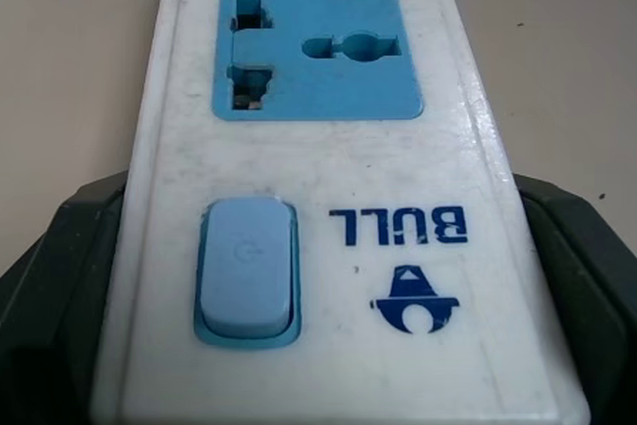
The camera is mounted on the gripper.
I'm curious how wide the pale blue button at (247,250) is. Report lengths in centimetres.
About 1.1 cm.
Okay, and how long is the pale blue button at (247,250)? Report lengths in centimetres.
About 1.7 cm.
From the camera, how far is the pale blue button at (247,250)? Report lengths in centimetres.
About 6.9 cm.
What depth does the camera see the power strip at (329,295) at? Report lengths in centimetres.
About 6.8 cm.
